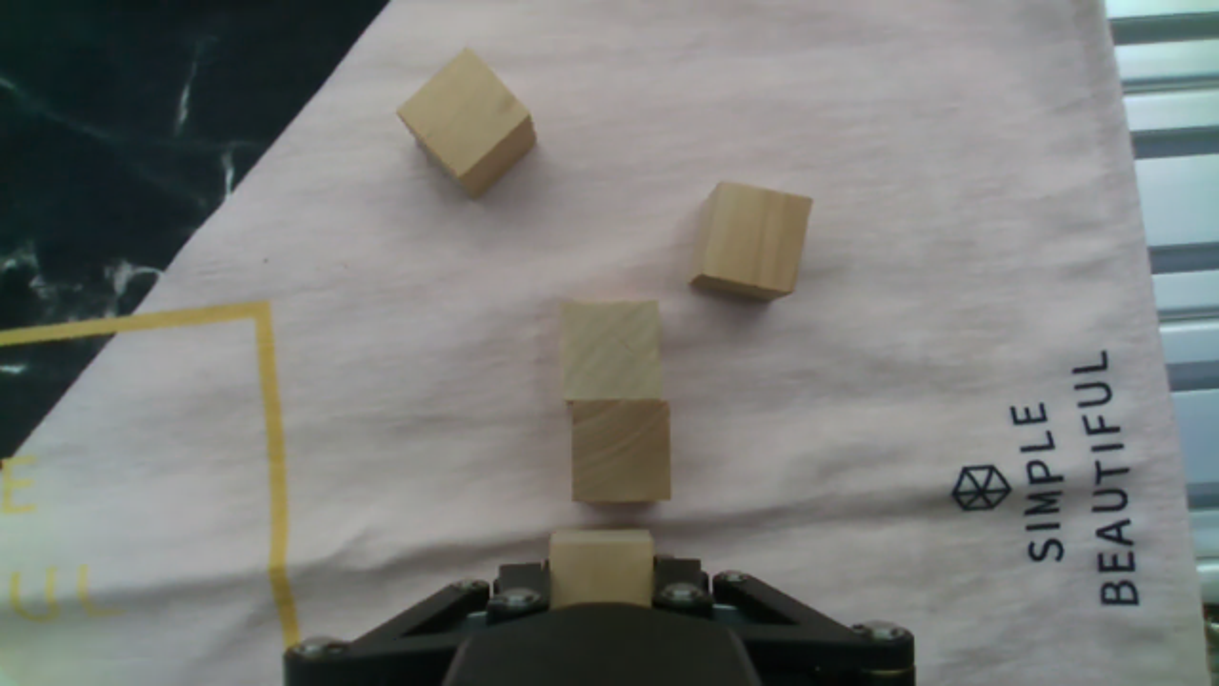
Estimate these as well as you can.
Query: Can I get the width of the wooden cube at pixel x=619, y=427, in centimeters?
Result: 2.9 centimeters
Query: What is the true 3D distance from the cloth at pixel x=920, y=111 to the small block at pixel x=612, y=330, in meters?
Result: 0.132 meters
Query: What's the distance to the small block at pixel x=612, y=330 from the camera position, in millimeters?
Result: 258 millimeters
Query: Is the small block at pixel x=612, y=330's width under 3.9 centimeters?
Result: yes
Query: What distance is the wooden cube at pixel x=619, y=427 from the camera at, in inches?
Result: 10.1 inches
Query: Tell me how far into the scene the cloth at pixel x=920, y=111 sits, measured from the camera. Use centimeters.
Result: 29.2 centimeters
